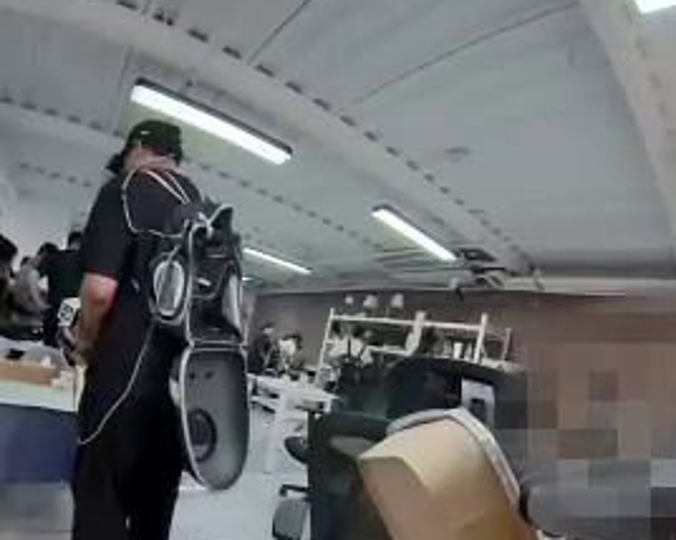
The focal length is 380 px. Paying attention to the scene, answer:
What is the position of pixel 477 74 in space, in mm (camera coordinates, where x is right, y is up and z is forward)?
(810, 1192, 2224)

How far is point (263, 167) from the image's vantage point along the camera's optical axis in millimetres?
3943

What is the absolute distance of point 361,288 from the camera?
541.7 centimetres

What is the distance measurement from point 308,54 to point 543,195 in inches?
85.35

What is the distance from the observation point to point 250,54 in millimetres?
2515

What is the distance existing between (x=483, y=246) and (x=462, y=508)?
13.893ft

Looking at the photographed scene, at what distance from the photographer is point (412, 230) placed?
3.740 m

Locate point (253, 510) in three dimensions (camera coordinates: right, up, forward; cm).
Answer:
(-56.1, -153.4, 209.4)

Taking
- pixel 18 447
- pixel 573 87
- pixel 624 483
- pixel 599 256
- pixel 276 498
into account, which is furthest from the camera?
pixel 599 256

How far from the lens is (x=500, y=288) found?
4538 millimetres

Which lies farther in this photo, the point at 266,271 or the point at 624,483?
the point at 266,271

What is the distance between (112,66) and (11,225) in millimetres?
3072

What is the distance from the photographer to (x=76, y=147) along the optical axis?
3832 millimetres

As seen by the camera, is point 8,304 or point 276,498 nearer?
point 276,498

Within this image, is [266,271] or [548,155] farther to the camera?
[266,271]

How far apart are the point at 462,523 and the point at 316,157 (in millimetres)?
3549

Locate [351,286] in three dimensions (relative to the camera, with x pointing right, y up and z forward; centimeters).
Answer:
(19.7, -22.5, 546.6)

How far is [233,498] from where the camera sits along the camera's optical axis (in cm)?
222.5

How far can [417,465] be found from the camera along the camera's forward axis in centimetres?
19.0

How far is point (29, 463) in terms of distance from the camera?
1.265 metres

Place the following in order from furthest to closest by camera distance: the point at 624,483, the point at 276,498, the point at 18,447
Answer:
1. the point at 276,498
2. the point at 18,447
3. the point at 624,483

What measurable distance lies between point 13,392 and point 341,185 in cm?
326.5

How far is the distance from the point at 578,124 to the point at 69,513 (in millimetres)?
3772
